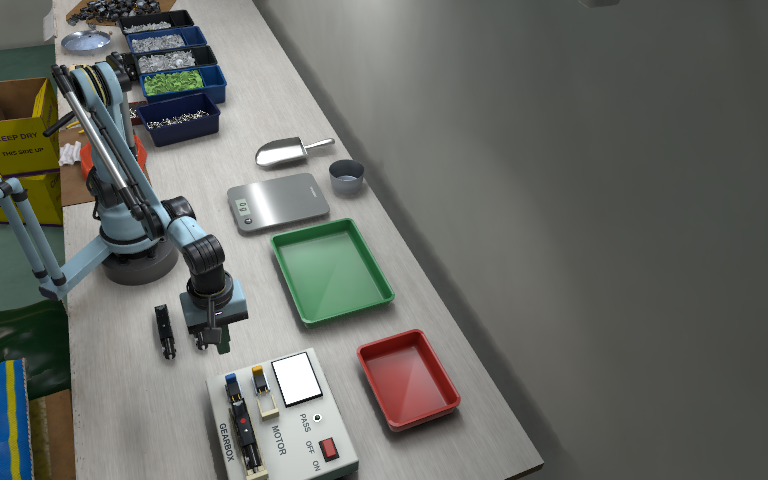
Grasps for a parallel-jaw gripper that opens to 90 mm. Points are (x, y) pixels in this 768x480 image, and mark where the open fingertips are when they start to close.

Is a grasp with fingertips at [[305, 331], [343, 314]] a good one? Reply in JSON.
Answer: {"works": false, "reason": "slips"}

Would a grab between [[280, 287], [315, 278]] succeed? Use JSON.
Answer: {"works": true}

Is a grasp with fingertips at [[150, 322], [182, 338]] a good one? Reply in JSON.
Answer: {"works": true}

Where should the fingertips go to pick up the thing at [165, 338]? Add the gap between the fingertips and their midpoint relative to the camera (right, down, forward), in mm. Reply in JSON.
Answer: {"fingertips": [[154, 337], [178, 331]], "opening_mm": 44, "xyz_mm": [-420, 182, 1139]}

